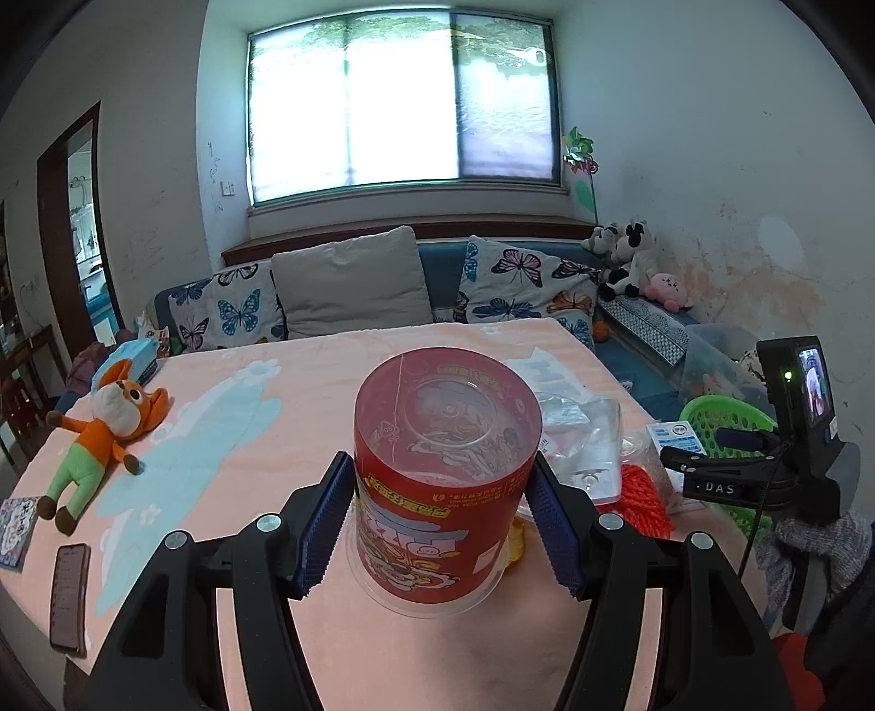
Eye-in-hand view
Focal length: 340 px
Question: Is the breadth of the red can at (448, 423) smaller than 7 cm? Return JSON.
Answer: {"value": true}

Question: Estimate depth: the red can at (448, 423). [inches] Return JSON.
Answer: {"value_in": 3.6}

